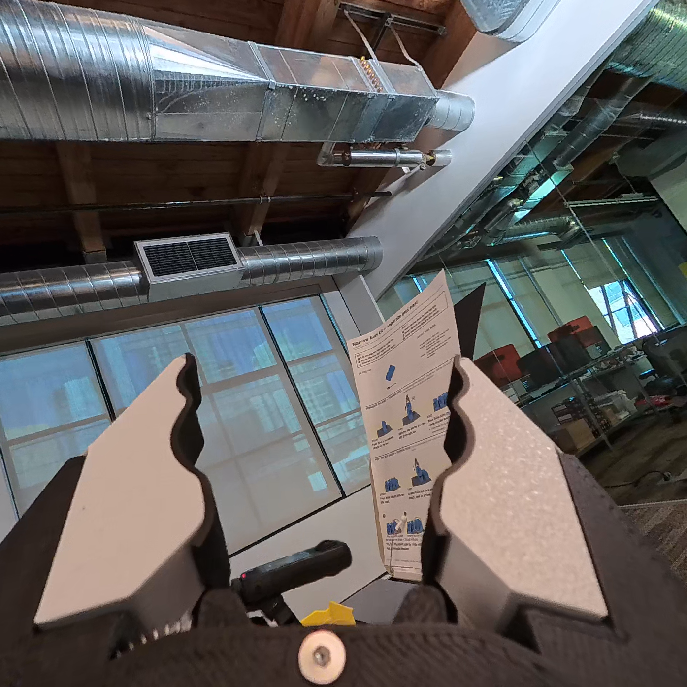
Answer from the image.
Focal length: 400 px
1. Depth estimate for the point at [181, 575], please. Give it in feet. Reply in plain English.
Looks like 0.2 feet.
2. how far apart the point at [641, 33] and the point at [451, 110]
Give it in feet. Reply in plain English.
Somewhere around 4.7 feet.
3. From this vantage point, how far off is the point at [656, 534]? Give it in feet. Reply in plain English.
I'd estimate 7.0 feet.
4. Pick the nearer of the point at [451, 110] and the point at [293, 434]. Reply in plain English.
Should be the point at [451, 110].
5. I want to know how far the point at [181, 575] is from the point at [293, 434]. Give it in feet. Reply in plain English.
Somewhere around 11.9 feet.
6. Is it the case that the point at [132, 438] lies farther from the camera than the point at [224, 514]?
no
